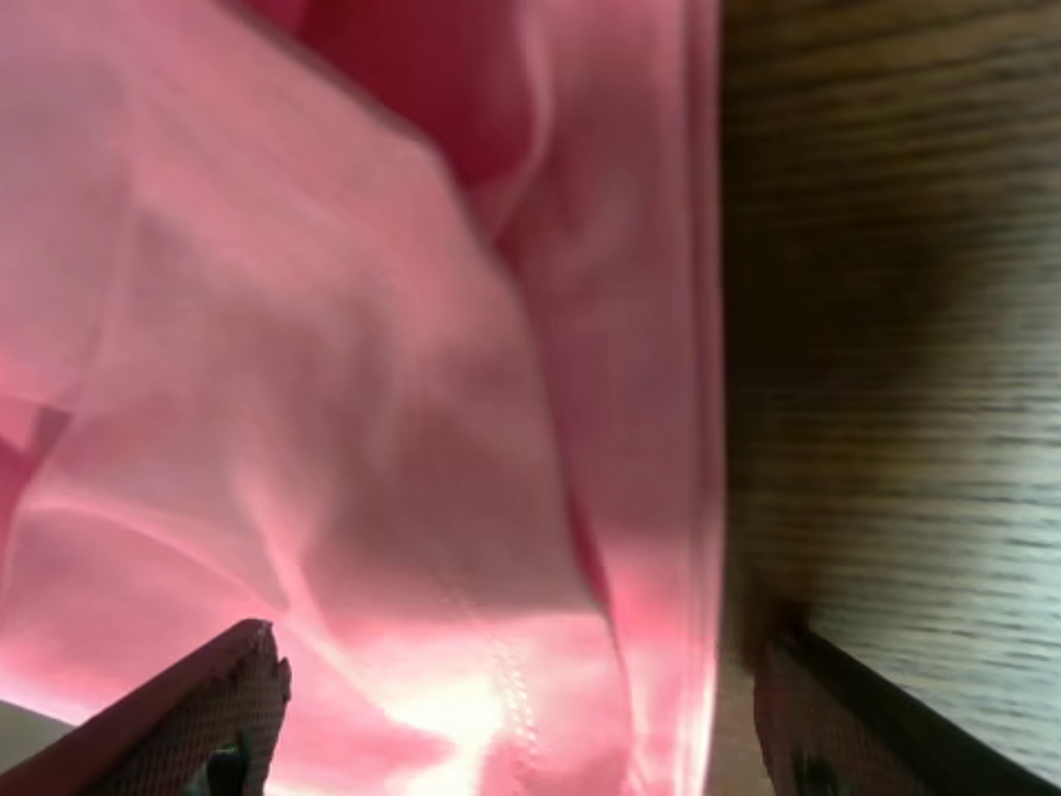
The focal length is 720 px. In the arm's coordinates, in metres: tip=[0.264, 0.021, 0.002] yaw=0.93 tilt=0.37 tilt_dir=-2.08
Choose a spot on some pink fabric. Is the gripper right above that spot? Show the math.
Pink fabric: at (268, 262)
Where the gripper would land: (529, 637)
Gap right in the image ~ -0.035 m
Gap up in the image ~ 0.049 m
Image right, in the arm's axes = (cos(yaw), sin(yaw)) = (cos(0.93), sin(0.93)) = (0.598, 0.802)
Image up, in the arm's axes = (-sin(yaw), cos(yaw)) = (-0.802, 0.598)
Move = gap right * image right + gap up * image up = -0.035 * (0.598, 0.802) + 0.049 * (-0.802, 0.598) = (-0.060, 0.001) m
Target = tip + move = (0.264, 0.021) + (-0.060, 0.001) = (0.204, 0.022) m
Length of the move = sqrt((-0.060)**2 + 0.001**2) = 0.060 m
Lined up (within 0.02 m)? 0.060 >= 0.02, so no
